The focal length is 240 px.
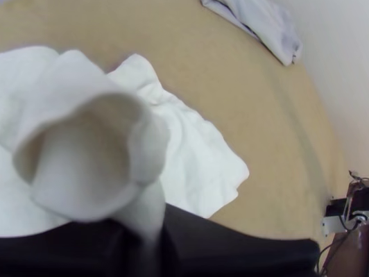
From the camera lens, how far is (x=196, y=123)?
30.5cm

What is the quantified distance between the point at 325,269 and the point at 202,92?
0.551 metres

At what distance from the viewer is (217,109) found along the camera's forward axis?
34.9 centimetres

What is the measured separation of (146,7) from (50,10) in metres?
0.148

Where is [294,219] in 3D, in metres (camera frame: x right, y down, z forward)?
(0.219, 0.151, 0.413)

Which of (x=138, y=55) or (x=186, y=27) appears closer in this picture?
(x=138, y=55)

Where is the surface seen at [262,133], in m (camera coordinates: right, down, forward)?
(0.137, -0.009, 0.403)

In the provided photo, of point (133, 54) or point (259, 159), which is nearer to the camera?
point (133, 54)

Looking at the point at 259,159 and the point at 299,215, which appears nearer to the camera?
the point at 259,159

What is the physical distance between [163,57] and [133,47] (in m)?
0.046

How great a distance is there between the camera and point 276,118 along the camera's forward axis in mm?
445

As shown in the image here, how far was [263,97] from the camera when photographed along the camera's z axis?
43.5 centimetres

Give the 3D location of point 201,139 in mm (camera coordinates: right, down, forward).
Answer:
(21, 1, 301)

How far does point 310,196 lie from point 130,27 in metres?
0.479

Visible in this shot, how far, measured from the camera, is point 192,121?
0.302 m

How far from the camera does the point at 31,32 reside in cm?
21.7

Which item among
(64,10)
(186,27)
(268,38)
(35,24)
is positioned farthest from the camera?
(268,38)

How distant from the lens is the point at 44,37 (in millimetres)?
226

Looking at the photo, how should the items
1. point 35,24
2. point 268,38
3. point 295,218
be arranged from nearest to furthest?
point 35,24
point 295,218
point 268,38

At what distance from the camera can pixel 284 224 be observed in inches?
15.39

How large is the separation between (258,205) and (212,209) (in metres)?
0.109

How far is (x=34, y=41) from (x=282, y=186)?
1.449 feet

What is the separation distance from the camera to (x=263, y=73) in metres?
0.459
